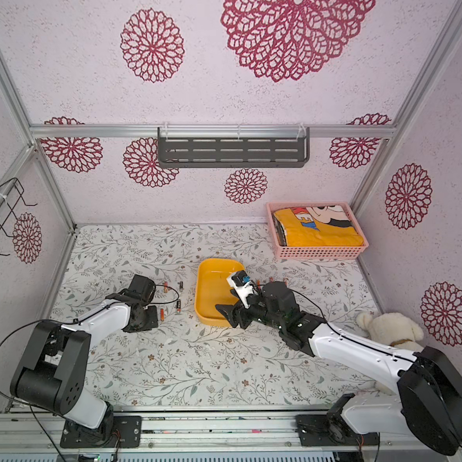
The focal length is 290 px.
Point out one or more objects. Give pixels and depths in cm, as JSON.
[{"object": "pink perforated plastic basket", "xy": [300, 230], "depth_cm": 109.0}, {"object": "yellow cartoon towel", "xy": [318, 226], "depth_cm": 113.8}, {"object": "aluminium rail frame", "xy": [120, 434], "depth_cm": 74.8}]
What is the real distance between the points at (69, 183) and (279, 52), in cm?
83.6
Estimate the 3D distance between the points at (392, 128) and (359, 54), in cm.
27.6
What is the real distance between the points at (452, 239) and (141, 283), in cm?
83.6
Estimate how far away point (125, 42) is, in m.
0.778
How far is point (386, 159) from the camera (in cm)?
101.5
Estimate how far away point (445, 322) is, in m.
0.798
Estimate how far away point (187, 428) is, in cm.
77.2
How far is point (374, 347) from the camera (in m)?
0.510
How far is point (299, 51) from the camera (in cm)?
80.0
